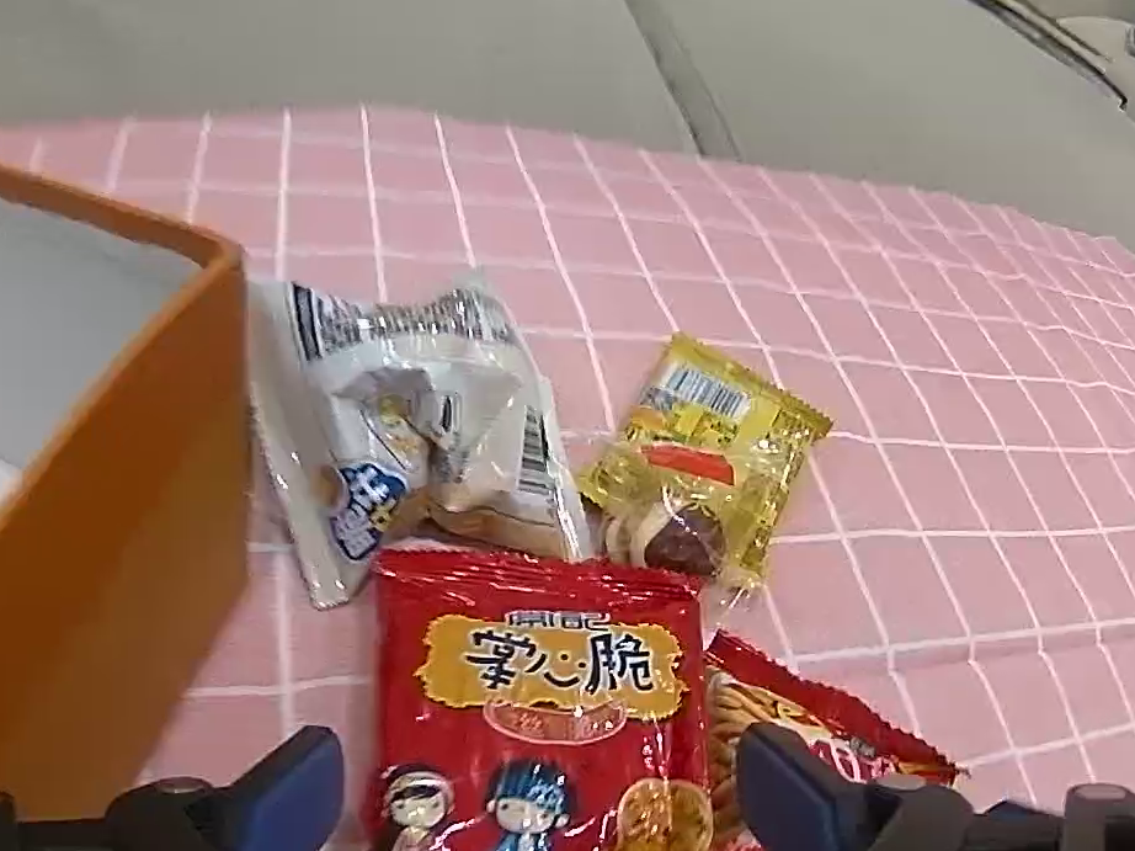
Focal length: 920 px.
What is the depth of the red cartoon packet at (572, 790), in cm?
20.9
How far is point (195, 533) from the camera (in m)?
0.200
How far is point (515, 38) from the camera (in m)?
0.524
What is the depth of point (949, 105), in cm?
64.5
